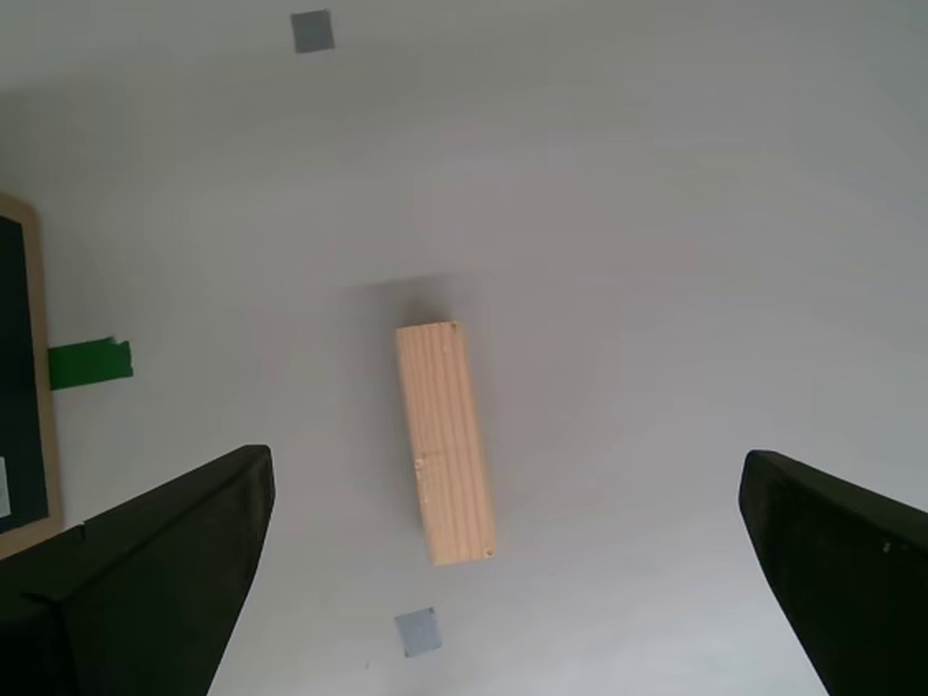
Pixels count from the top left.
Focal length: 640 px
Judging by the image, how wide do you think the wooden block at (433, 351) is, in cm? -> It's about 3.6 cm across.
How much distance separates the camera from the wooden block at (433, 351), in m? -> I'd estimate 0.328 m.
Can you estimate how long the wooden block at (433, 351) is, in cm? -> About 12.3 cm.
